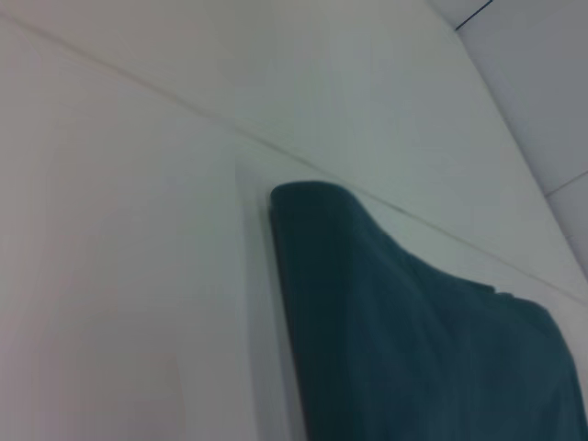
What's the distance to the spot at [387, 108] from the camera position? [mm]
565 mm
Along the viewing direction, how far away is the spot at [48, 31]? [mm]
271 mm
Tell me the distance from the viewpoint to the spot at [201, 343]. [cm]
23 cm
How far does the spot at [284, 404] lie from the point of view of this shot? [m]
0.25 m
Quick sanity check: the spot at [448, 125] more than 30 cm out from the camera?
Yes
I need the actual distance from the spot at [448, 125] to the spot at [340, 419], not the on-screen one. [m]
0.52 m
